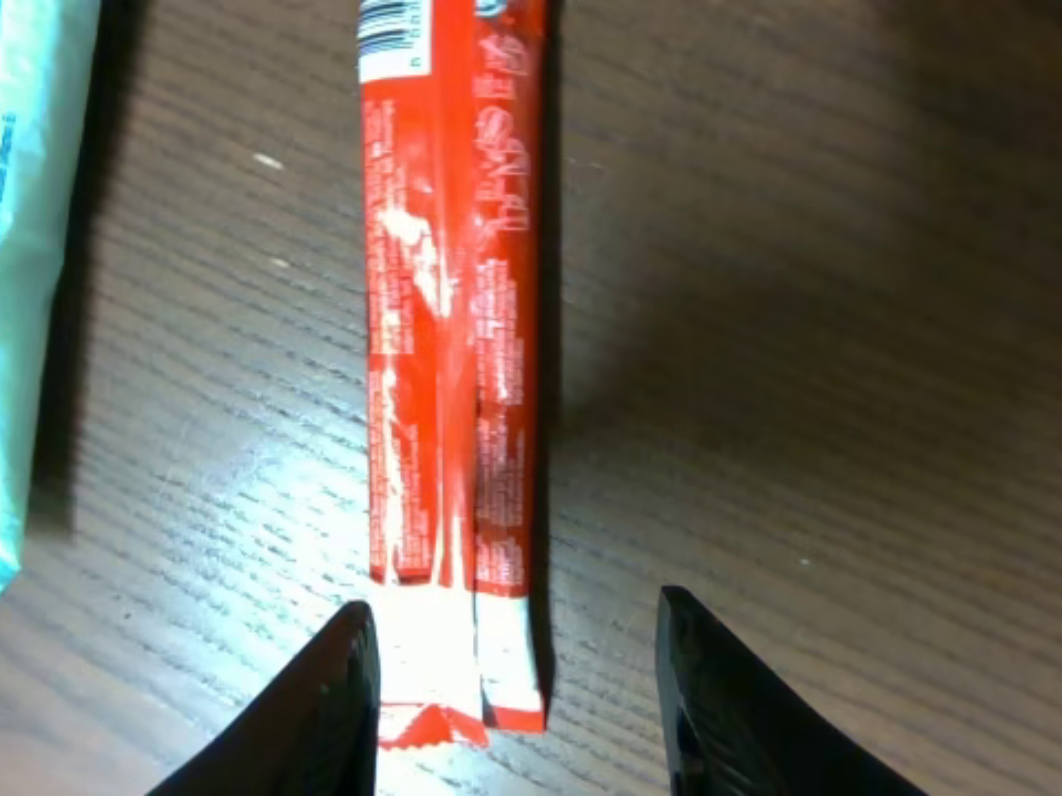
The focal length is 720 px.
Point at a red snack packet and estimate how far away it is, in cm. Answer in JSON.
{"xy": [450, 51], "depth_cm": 10.7}
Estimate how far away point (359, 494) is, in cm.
13.3
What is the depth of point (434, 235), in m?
0.112
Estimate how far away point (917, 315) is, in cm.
11.7
